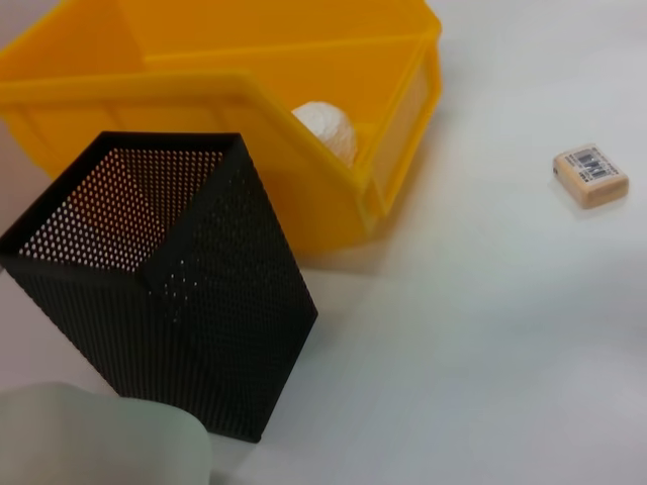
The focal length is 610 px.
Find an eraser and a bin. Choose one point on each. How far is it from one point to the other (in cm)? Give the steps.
Eraser: at (584, 171), depth ~ 30.2 cm
Bin: at (207, 305), depth ~ 22.1 cm
Offset across the image ~ 17.9 cm
Depth offset = 30.2 - 22.1 = 8.1 cm
Distance = sqrt(offset across the image**2 + depth offset**2) = sqrt(17.9**2 + 8.1**2) = 19.6 cm
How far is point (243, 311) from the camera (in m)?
0.24
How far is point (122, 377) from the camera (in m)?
0.26
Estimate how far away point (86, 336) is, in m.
0.24
